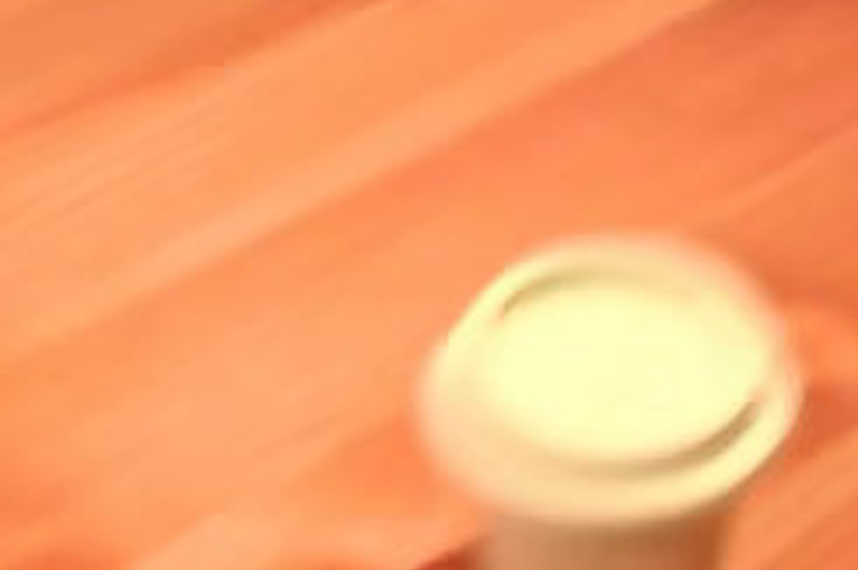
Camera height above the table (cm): 14.1
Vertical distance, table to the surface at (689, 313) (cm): 4.1
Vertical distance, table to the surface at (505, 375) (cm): 4.1
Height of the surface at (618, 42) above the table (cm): 0.0
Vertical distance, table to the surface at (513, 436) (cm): 4.1
